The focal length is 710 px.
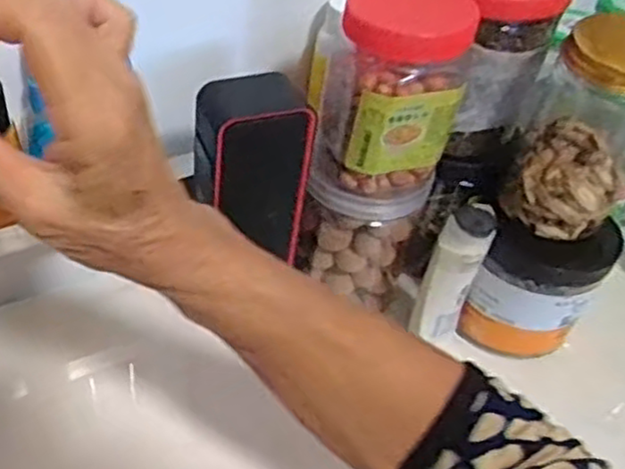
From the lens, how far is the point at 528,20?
45.5 cm

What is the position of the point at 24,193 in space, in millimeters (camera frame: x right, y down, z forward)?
(-103, -15, 238)

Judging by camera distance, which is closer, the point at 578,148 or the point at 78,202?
the point at 78,202

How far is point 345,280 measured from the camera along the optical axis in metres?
0.517

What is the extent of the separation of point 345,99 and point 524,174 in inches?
4.96

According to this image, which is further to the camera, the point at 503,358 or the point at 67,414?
the point at 503,358

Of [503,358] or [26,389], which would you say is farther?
[503,358]

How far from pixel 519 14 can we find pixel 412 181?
0.110 m

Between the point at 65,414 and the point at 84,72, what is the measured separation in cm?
29.4

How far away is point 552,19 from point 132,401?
34.3 cm

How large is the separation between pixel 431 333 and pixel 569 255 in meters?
0.097

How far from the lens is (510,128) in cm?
50.4

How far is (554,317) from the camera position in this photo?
0.516 m

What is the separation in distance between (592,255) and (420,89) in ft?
0.534

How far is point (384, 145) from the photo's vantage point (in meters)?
0.437

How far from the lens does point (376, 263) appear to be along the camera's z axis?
50.7 centimetres

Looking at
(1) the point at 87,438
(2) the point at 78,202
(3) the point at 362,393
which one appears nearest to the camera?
(2) the point at 78,202

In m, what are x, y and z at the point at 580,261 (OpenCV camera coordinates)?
(0.159, 0.017, 0.505)

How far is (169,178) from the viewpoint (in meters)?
0.259

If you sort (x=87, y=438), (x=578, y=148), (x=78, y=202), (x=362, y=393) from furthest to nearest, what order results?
(x=578, y=148)
(x=87, y=438)
(x=362, y=393)
(x=78, y=202)

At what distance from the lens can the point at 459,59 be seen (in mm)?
432

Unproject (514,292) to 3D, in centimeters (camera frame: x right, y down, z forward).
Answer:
(12.3, 3.8, 51.0)

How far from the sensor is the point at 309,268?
20.43 inches
